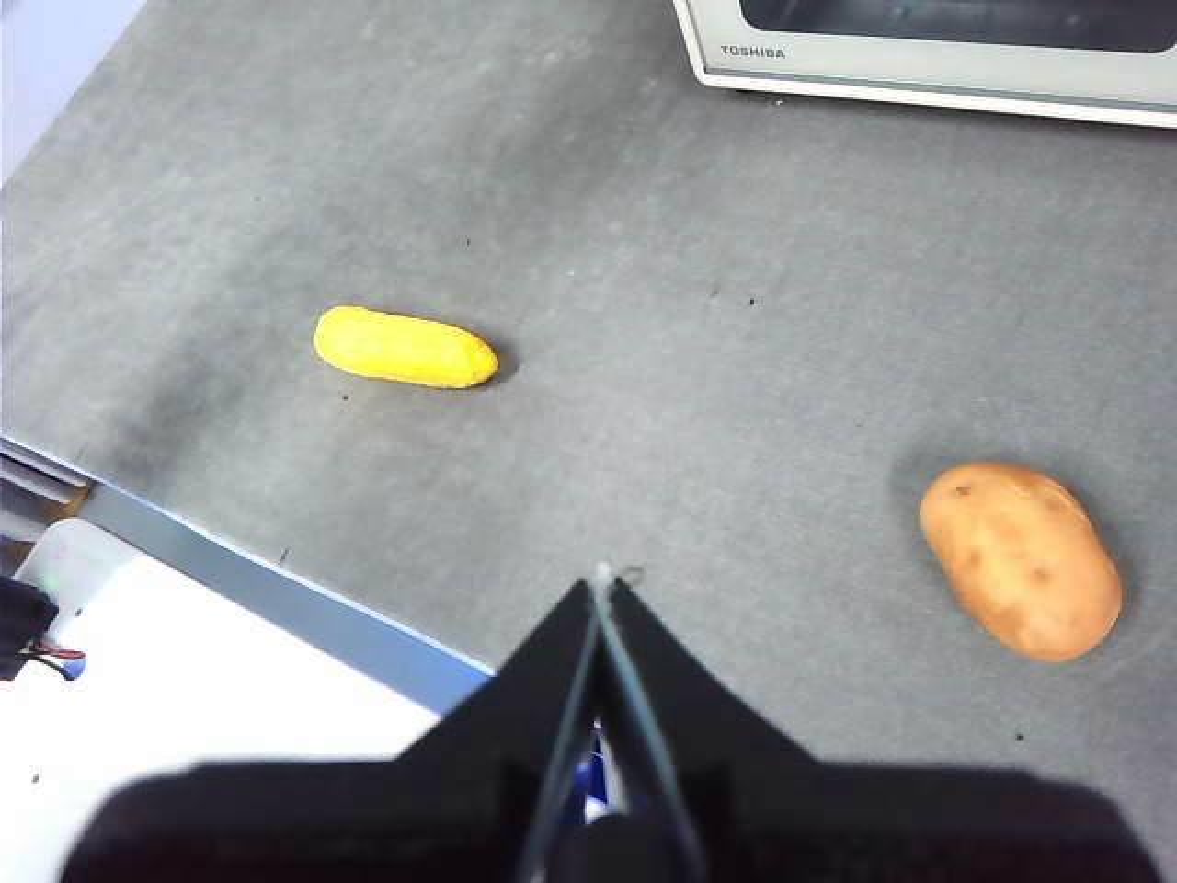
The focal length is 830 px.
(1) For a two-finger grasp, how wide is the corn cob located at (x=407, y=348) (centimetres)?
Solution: Around 4.0 centimetres
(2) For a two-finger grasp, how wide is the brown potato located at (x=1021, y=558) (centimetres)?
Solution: Around 6.2 centimetres
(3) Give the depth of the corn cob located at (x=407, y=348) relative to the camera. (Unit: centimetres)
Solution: Around 51.3 centimetres
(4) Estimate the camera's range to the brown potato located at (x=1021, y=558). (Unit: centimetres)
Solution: Around 33.8 centimetres
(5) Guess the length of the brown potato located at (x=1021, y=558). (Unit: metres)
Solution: Around 0.089 metres
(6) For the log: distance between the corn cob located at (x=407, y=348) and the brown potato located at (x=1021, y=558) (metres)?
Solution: Around 0.355 metres
